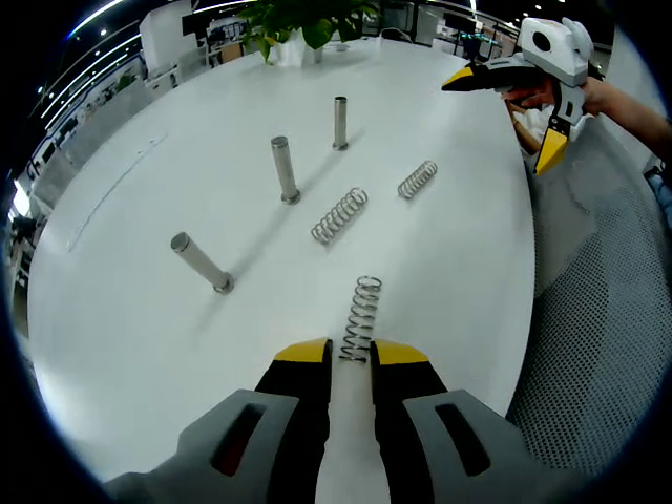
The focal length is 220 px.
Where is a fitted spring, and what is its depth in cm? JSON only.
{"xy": [358, 336], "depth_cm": 12.9}
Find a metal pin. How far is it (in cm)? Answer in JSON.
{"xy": [183, 246], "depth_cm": 9.1}
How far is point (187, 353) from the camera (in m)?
0.115
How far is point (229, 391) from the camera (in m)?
0.105
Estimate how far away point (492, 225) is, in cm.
17.7
